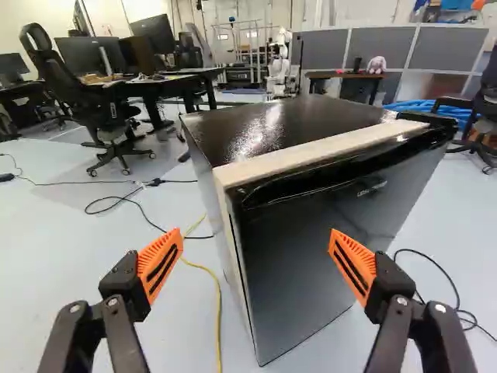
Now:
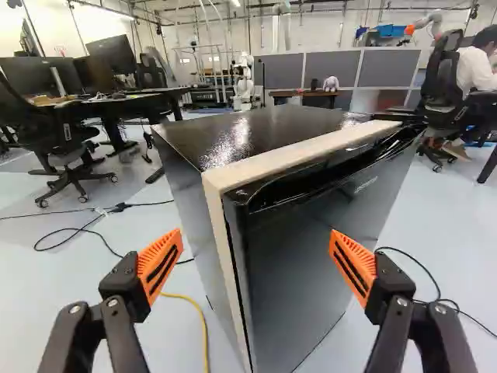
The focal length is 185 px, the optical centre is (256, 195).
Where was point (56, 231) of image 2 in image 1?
[103, 198]
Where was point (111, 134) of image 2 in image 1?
[151, 113]
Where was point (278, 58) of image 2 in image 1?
[319, 35]
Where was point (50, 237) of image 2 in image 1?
[98, 203]
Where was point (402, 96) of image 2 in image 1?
[460, 83]
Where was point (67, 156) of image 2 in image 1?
[113, 132]
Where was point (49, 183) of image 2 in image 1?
[98, 155]
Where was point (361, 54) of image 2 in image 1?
[416, 31]
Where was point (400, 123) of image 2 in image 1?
[427, 124]
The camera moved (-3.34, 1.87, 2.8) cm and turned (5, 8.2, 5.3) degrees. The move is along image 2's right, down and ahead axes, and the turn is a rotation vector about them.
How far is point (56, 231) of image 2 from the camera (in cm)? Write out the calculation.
Match in image 1: (103, 198)
Lens distortion: too large to triangulate
Depth by eye ≈ 128.5 cm
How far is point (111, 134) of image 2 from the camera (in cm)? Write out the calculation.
Match in image 1: (151, 113)
Lens distortion: small
Without the rotation = (151, 113) rotated by (-5, -8.2, -5.3) degrees = (110, 136)
Parallax in y = 136 - 134 = 2 px, too small to triangulate
Depth by eye ≈ 268.0 cm
